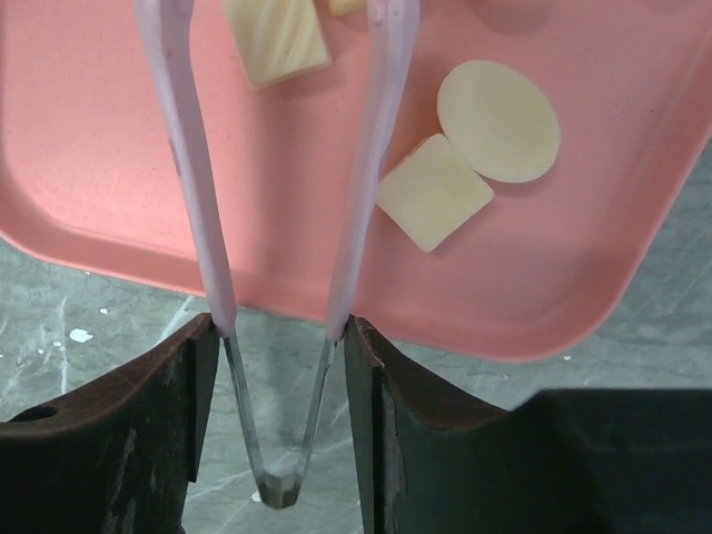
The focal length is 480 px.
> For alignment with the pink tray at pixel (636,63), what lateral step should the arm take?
10.6 cm right
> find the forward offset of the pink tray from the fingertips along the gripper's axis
approx. 5.7 cm
